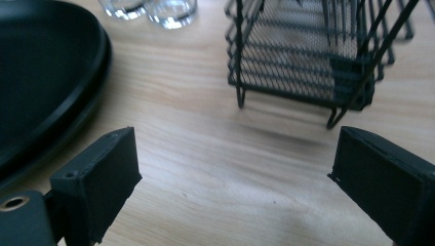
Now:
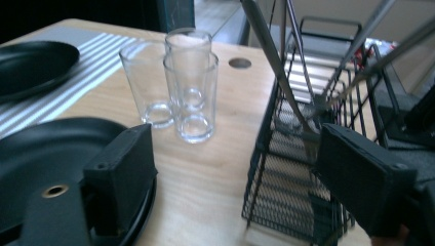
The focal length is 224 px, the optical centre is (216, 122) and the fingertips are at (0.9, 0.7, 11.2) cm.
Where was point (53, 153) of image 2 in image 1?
out of view
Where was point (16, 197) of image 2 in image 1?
out of view
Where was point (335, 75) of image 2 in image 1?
out of view
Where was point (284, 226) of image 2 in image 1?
[291, 92]
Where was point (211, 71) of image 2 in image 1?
out of view
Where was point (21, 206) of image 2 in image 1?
out of view
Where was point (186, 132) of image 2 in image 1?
[160, 18]
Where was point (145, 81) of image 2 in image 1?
out of view
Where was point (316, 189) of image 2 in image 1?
[336, 46]
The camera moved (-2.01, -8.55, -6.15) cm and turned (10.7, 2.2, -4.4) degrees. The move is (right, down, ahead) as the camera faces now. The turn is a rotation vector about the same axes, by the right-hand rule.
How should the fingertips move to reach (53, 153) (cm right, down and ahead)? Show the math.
Match in image 1: out of view, so can't triangulate
Estimated depth ~ 26.9 cm
Right of the camera ~ -19.8 cm
Down from the camera ~ 3.7 cm
Offset = (right, down, depth) - fingertips = (-19.8, 3.7, 26.9) - (0.9, 0.7, 11.2) = (-20.7, 3.0, 15.7) cm
Is that point where the fingertips would close? no
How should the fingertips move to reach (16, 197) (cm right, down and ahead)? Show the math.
Match in image 1: out of view, so can't triangulate
Estimated depth ~ 23.3 cm
Right of the camera ~ -21.0 cm
Down from the camera ~ 7.9 cm
Offset = (right, down, depth) - fingertips = (-21.0, 7.9, 23.3) - (0.9, 0.7, 11.2) = (-21.9, 7.2, 12.1) cm
Is that point where the fingertips would close? no
